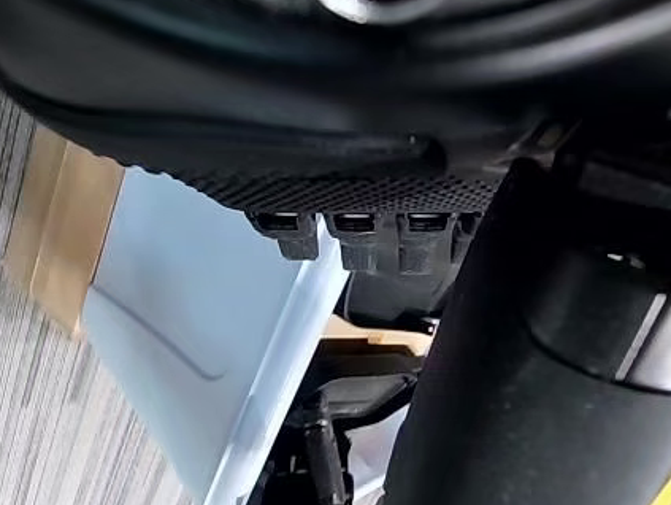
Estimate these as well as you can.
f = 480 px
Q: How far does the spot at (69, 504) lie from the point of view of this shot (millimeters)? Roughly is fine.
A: I'd estimate 878 millimetres.
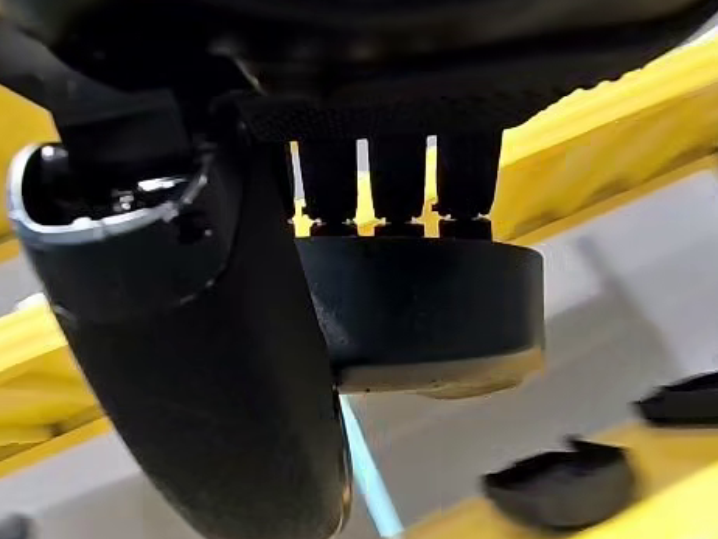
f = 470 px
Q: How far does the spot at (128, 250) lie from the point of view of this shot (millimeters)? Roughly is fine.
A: I'd estimate 68 millimetres.
